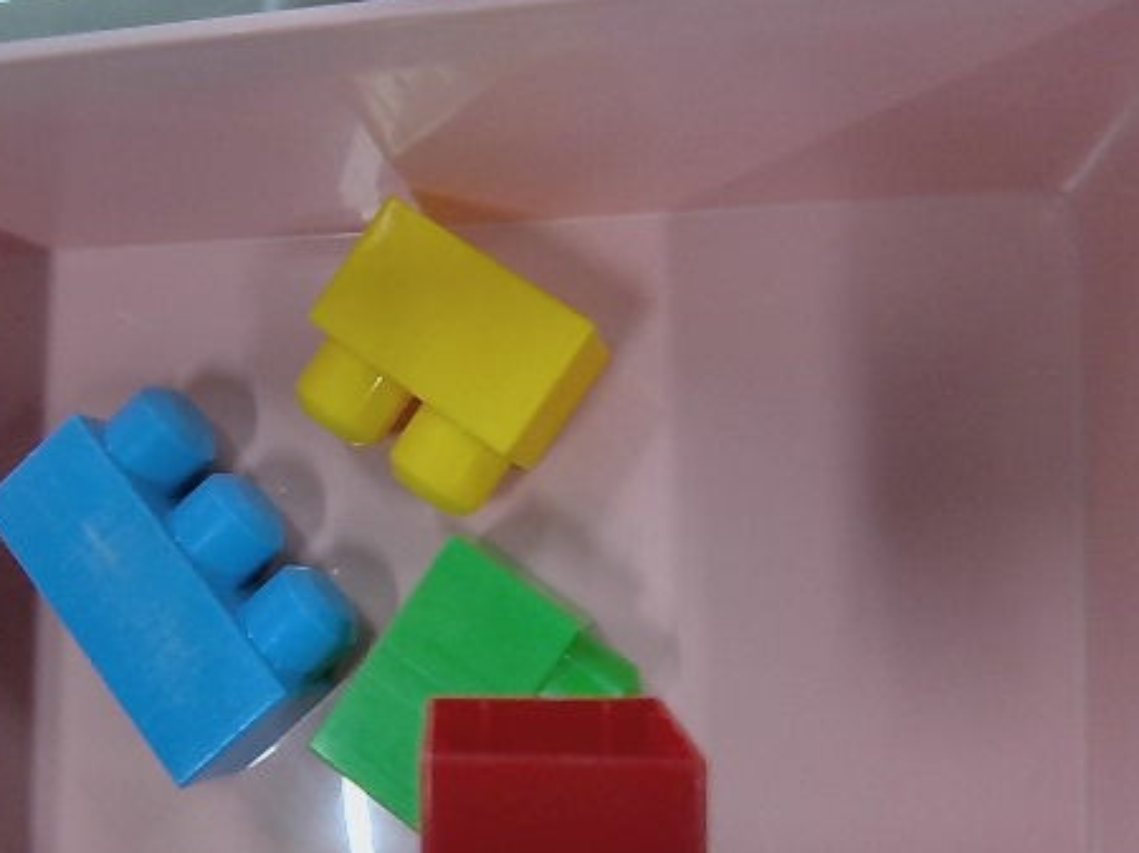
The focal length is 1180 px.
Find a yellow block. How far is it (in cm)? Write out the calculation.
Location: (431, 322)
Edge pixels: (327, 287), (551, 439)
Span in pixels = √((551 - 327)² + (439 - 287)²) = 271 px
True span ≈ 6.6 cm
Depth = focal length × true span / span in pixels = 1180 × 6.6 / 271 = 28.7 cm
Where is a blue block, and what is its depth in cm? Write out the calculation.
Location: (143, 550)
Edge pixels: (67, 424), (288, 727)
Span in pixels = √((288 - 67)² + (727 - 424)²) = 375 px
True span ≈ 9.5 cm
Depth = focal length × true span / span in pixels = 1180 × 9.5 / 375 = 29.9 cm
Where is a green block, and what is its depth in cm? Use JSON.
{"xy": [474, 631], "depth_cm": 27.3}
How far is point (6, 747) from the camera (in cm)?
34.0
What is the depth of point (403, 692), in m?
0.275
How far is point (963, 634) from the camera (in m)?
0.275
